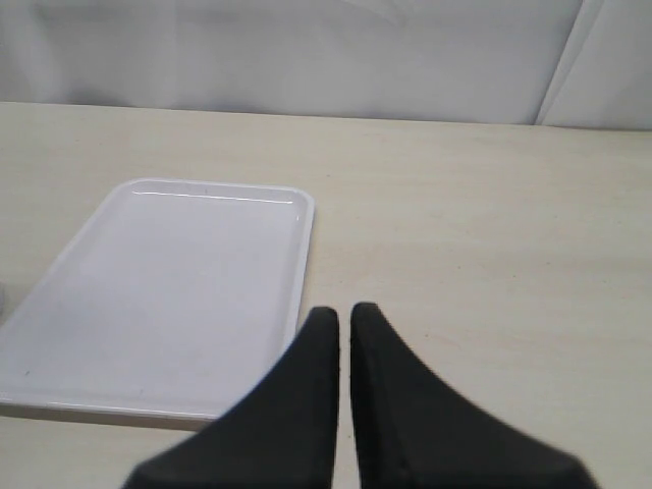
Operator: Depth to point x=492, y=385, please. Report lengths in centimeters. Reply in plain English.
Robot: The camera is separated from point x=492, y=385 by 35.7 cm.
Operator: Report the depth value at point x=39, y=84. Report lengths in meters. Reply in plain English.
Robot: The camera is separated from point x=39, y=84 by 0.710 m.
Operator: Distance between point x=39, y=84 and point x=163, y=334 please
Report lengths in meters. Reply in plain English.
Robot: The 3D distance between point x=39, y=84 and point x=163, y=334 comes to 0.517 m.
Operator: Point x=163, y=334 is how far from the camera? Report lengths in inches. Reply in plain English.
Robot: Point x=163, y=334 appears at a camera distance of 14.8 in.
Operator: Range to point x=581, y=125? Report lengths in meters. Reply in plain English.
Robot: The camera sees point x=581, y=125 at a depth of 0.687 m.
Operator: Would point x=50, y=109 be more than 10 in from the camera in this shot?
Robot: Yes.
